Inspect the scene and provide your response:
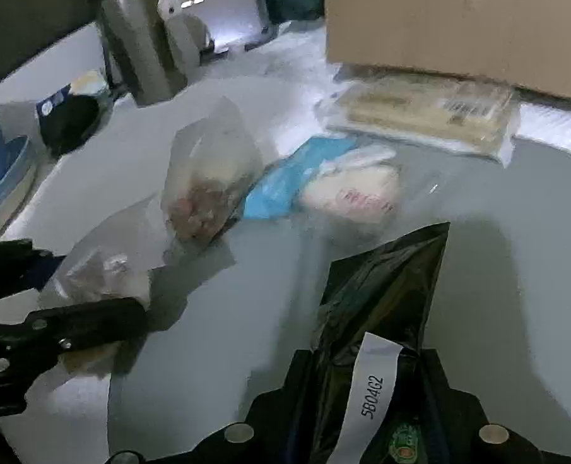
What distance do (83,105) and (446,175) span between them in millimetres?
429

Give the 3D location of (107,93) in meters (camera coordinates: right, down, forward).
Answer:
(-0.255, -0.191, 0.480)

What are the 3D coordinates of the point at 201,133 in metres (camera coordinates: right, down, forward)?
(-0.045, -0.051, 0.195)

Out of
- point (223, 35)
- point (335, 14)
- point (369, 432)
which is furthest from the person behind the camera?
point (223, 35)

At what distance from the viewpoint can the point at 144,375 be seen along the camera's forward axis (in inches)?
6.69

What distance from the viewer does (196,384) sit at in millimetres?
159

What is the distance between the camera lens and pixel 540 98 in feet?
0.834

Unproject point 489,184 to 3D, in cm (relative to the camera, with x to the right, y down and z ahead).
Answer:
(11.3, -2.8, 19.6)

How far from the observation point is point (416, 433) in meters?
0.084

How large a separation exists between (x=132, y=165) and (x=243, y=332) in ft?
0.747

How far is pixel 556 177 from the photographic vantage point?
18.7 centimetres

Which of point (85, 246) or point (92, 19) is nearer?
point (85, 246)

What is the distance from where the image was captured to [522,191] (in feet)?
0.607

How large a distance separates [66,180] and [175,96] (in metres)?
0.157

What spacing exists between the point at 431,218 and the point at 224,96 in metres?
0.255

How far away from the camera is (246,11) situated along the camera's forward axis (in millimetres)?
472

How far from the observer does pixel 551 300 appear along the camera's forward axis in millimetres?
135

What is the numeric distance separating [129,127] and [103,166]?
0.072 m

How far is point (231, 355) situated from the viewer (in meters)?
0.165

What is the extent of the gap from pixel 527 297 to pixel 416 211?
7.6 cm

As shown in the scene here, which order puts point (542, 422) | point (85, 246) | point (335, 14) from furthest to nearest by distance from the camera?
point (335, 14) > point (85, 246) > point (542, 422)

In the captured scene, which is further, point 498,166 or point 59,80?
point 59,80
